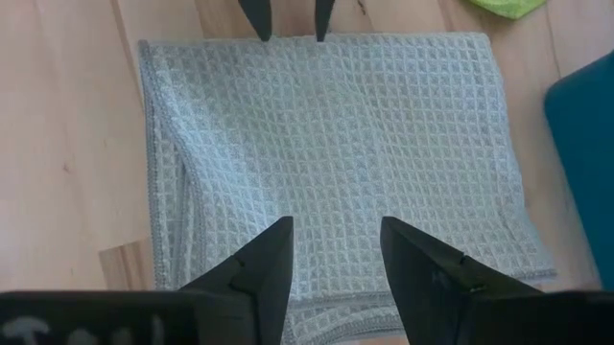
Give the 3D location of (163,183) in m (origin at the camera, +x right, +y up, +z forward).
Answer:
(-0.083, -0.006, 0.179)

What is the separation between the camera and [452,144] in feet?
0.663

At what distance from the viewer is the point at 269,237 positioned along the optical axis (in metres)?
0.087

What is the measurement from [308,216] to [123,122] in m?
0.121

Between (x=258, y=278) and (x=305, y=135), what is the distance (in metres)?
0.135

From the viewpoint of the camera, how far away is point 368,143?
19.5 centimetres

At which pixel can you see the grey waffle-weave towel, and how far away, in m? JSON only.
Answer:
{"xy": [335, 144], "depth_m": 0.192}

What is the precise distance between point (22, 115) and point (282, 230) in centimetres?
18.0

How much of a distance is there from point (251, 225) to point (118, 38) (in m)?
0.135

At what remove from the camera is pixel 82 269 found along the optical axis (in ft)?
0.568

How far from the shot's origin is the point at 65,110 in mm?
176

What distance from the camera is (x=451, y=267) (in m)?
0.067

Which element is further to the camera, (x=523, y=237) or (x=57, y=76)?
(x=523, y=237)

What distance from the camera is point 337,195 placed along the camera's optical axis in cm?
19.1

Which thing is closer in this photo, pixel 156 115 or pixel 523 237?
pixel 156 115

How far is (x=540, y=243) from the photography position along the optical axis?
0.206 metres

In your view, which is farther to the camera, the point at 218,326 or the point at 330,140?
the point at 330,140

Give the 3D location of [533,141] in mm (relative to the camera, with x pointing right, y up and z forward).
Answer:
(152, 22, 209)
